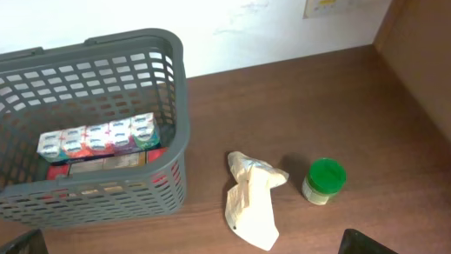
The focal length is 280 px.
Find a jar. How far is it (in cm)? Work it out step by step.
Position in the image: (326, 177)
Opposite edges: (313, 203), (334, 160)
Apparent span = √((334 - 313)² + (203 - 160)²) = 48 px
Actual span ≈ 9.7 cm
Distance from the camera = focal length · actual span / apparent span = 280 · 9.7 / 48 = 56.6 cm
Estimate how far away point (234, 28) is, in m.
0.72
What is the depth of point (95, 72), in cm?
56.6
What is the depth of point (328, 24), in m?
0.74
